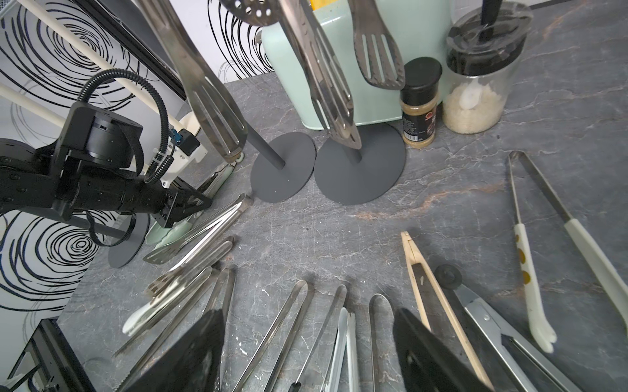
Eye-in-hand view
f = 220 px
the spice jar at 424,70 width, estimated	39 mm
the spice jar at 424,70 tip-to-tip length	104 mm
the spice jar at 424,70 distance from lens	222 mm
